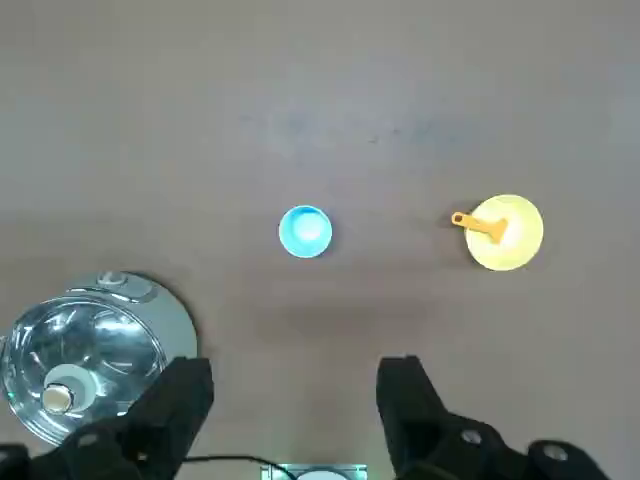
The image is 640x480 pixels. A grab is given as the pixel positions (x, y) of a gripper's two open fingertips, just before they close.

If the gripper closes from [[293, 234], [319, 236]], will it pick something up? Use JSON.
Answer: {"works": false, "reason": "too_narrow"}

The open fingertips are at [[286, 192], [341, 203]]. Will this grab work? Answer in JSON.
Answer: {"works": false, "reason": "slips"}

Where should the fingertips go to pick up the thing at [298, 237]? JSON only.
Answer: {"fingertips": [[283, 214], [332, 238]]}

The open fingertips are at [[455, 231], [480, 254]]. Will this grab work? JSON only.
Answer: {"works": false, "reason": "finger_hits_object"}

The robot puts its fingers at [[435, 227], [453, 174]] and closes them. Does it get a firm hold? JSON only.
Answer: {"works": false, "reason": "slips"}

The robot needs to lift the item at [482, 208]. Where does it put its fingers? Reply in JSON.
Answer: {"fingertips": [[482, 238], [516, 194]]}

